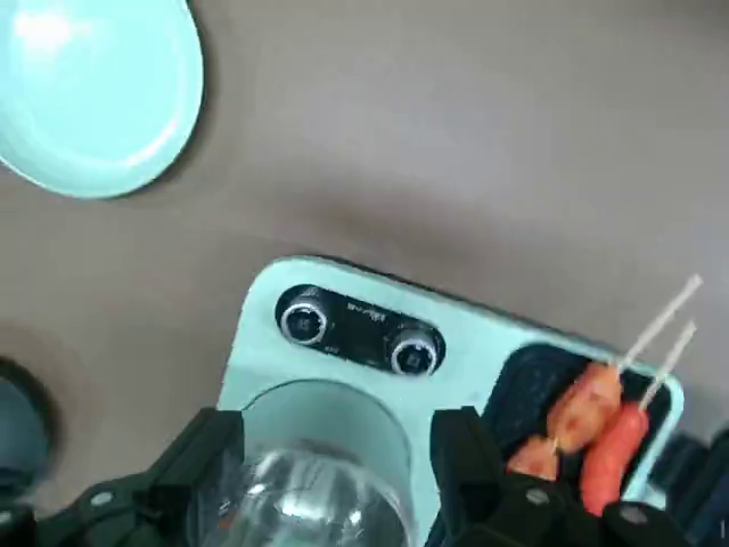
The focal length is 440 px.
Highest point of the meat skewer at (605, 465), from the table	3.0 inches.
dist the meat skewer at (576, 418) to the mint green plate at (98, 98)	17.8 inches.
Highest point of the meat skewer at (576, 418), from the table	2.9 inches.
